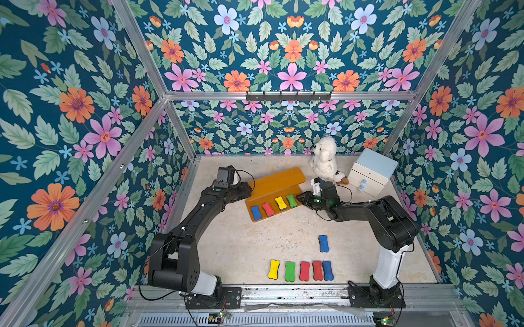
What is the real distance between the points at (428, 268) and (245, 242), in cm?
77.5
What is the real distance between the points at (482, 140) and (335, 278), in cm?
71.2
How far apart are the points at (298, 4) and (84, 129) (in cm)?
79.8
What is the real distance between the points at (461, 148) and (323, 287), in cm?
73.8
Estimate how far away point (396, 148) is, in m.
1.149
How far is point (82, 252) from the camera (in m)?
0.593
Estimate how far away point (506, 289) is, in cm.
60.0
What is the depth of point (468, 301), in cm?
72.5
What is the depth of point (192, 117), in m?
1.065
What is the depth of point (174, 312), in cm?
72.7
